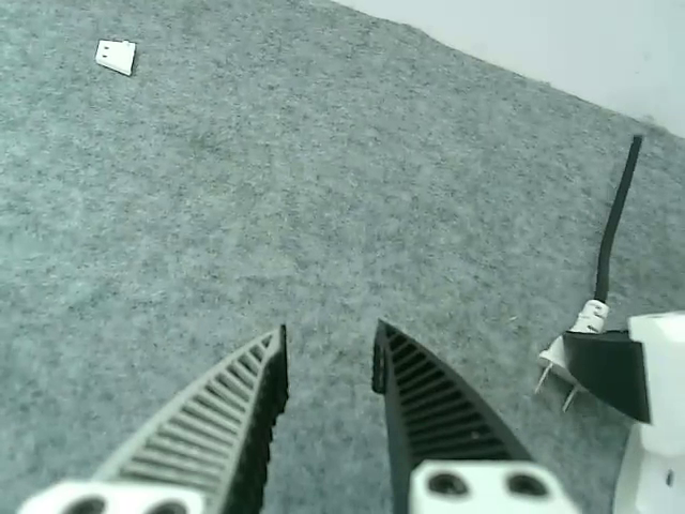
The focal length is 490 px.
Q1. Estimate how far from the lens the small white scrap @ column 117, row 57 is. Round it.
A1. 0.22 metres.

